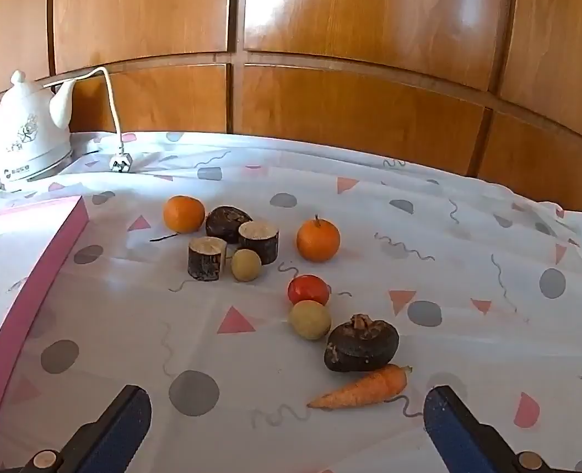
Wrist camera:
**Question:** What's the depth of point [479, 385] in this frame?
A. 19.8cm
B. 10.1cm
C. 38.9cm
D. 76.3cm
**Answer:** A. 19.8cm

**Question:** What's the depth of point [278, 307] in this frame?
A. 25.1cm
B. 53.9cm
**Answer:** A. 25.1cm

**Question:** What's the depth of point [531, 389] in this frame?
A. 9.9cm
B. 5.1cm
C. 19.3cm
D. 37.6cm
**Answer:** C. 19.3cm

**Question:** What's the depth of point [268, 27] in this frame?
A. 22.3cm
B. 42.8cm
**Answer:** B. 42.8cm

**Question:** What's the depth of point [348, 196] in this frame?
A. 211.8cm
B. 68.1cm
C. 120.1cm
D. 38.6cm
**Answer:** D. 38.6cm

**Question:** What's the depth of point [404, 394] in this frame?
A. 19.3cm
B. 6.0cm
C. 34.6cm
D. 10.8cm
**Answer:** A. 19.3cm

